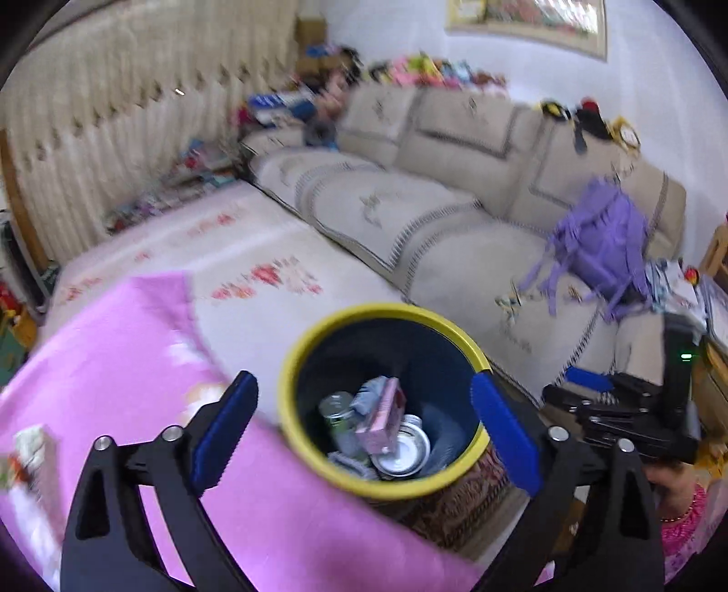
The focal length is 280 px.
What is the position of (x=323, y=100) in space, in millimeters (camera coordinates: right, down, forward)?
(-291, -1529, 1738)

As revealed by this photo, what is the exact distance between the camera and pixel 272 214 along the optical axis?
154.7cm

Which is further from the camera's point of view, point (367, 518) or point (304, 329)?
point (304, 329)

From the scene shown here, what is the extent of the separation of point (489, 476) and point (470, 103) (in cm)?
159.0

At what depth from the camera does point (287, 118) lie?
1.693 m

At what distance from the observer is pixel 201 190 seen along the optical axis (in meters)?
1.837

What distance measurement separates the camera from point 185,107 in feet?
5.248

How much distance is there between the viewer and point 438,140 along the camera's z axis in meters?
1.244

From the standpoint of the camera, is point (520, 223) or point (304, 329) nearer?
point (304, 329)

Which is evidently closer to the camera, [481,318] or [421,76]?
[481,318]

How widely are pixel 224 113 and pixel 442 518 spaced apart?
3.002m

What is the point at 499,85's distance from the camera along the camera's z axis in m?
1.021

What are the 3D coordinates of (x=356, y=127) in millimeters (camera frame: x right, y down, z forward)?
(-38, -1159, 1628)

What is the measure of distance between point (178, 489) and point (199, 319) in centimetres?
105.6

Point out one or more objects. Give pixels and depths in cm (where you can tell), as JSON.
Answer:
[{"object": "pink carton", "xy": [385, 421], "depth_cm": 33.2}, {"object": "pink floral tablecloth", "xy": [118, 346]}, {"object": "small printed box", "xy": [32, 456]}, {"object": "crumpled blue-and-white wrapper", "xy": [371, 394], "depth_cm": 35.4}, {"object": "green-labelled can", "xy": [339, 417], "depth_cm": 33.6}, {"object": "purple backpack", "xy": [605, 246]}]

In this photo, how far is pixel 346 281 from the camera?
1107 mm

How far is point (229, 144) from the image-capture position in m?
2.070

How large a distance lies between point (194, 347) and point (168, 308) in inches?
3.73
